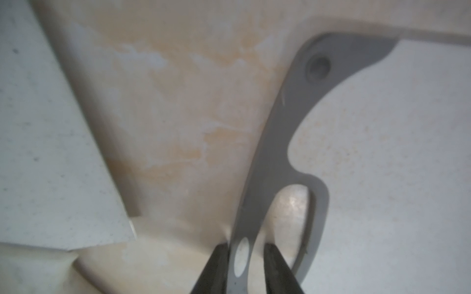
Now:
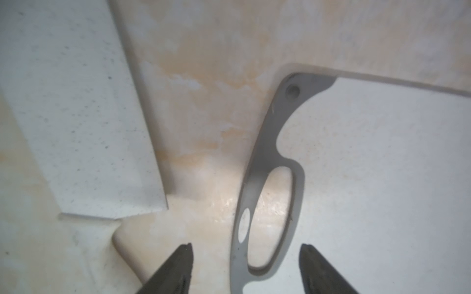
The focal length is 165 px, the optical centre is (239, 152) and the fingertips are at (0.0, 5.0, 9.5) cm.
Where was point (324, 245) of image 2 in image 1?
[351, 287]
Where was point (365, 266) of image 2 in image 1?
out of view
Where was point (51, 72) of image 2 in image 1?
out of view
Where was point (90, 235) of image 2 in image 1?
[36, 272]
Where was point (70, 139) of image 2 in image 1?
out of view
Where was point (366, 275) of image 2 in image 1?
out of view
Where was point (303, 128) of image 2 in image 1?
[332, 128]
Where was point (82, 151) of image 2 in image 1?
[4, 165]
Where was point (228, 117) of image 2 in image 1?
[213, 111]
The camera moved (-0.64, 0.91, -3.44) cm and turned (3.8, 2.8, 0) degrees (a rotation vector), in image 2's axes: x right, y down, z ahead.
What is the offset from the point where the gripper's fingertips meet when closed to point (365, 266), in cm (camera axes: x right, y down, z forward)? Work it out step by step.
Same point in image 1: out of view, so can't triangulate
Estimated depth ≈ 14.3 cm
Right of the camera ≈ 10.9 cm
Down from the camera ≈ 9.3 cm
From the fingertips = (right, down, depth) - fingertips = (10.9, 9.3, 14.3) - (0.0, 5.0, 9.5) = (10.9, 4.3, 4.8) cm
Between the fingers? no
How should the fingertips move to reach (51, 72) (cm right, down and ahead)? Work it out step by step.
Same point in image 1: out of view, so can't triangulate
Estimated depth ≈ 8.3 cm
Right of the camera ≈ -9.4 cm
Down from the camera ≈ -3.8 cm
From the fingertips = (right, down, depth) - fingertips = (-9.4, -3.8, 8.3) - (0.0, 5.0, 9.5) = (-9.4, -8.8, -1.2) cm
Between the fingers? no
